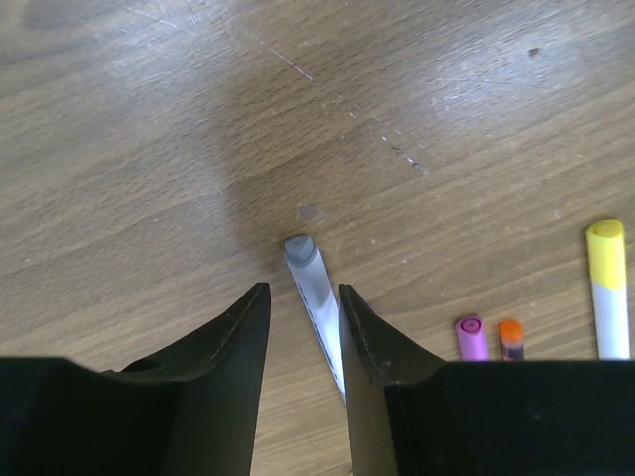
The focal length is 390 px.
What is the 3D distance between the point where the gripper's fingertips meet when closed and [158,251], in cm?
5.8

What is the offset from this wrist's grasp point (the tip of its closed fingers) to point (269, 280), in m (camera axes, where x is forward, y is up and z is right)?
(0.013, 0.003, -0.015)

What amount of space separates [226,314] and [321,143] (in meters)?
0.064

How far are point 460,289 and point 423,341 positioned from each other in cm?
3.5

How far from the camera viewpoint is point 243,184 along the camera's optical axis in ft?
0.448

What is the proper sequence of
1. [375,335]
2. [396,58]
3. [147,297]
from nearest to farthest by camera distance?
[375,335] → [396,58] → [147,297]

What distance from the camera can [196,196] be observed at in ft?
0.453

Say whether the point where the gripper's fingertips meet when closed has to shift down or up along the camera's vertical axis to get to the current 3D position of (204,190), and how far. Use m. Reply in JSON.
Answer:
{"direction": "up", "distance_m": 0.037}

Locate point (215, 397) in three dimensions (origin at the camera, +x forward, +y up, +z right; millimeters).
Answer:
(74, -29, -20)

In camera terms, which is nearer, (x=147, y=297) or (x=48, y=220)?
(x=48, y=220)

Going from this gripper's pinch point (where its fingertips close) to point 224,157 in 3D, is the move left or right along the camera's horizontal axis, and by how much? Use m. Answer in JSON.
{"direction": "left", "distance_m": 0.026}

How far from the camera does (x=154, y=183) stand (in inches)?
5.28

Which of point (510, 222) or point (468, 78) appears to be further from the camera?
point (510, 222)

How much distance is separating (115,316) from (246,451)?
9.8 centimetres

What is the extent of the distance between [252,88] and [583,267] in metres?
0.158

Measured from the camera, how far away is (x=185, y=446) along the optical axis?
0.203 ft

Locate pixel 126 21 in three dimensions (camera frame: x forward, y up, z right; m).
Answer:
(0.106, 0.061, -0.054)

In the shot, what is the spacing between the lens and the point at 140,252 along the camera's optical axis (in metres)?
0.150

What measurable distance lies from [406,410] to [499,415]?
0.018m

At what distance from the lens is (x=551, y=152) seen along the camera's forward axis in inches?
5.44

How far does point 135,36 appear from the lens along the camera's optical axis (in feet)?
0.357

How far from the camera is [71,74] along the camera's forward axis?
0.370 ft

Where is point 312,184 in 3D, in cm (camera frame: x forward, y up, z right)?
(13.9, 2.1, -0.3)

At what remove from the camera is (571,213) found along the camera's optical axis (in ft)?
0.505

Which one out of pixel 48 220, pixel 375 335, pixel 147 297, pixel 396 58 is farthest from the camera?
pixel 147 297

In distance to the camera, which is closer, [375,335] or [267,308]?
[375,335]

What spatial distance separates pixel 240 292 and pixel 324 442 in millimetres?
131
